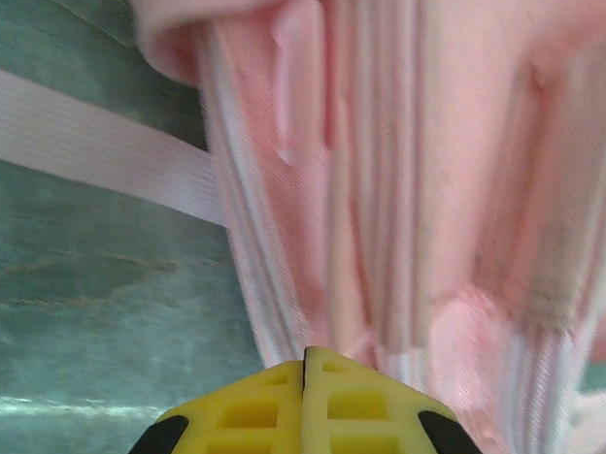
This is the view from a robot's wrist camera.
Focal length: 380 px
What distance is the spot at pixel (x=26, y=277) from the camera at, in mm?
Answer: Close to 126 millimeters.
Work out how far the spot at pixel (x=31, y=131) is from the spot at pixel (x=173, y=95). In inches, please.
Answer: 1.9 inches or so.
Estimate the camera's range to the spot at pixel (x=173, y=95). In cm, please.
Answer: I'd estimate 14.5 centimeters.
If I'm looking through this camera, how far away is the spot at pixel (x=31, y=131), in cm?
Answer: I'd estimate 12.3 centimeters.
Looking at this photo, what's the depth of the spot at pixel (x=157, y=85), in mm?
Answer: It's 141 millimeters away.
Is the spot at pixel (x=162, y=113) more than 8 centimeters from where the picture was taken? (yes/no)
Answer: Yes
